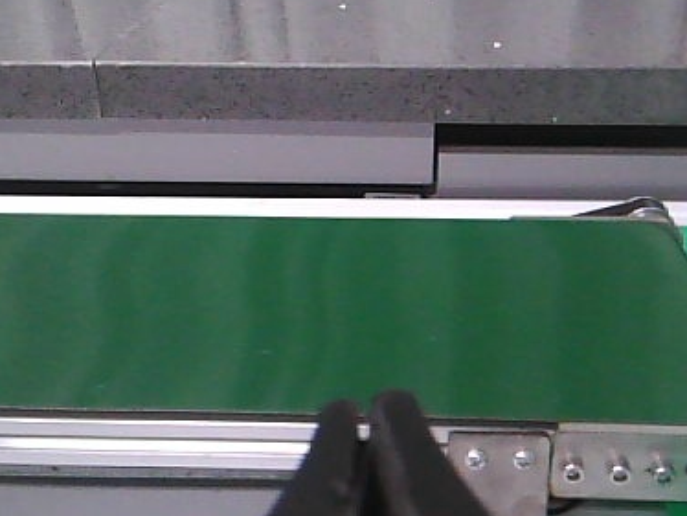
<question>Camera distance of the surface at (221, 171)?
(a) 1.287 metres
(b) 0.623 metres</question>
<answer>b</answer>
<question>Camera distance of the surface at (327, 261)?
(a) 0.397 metres
(b) 0.254 metres
(c) 0.619 metres</question>
<answer>a</answer>
<question>Camera distance of the surface at (61, 103)?
(a) 0.425 metres
(b) 0.840 metres
(c) 0.598 metres</question>
<answer>c</answer>
<question>Camera distance of the surface at (473, 504)?
(a) 0.687 metres
(b) 0.087 metres
(c) 0.345 metres
(d) 0.173 metres</question>
<answer>b</answer>
<question>Camera distance of the surface at (160, 289)?
(a) 0.379 metres
(b) 0.181 metres</question>
<answer>a</answer>
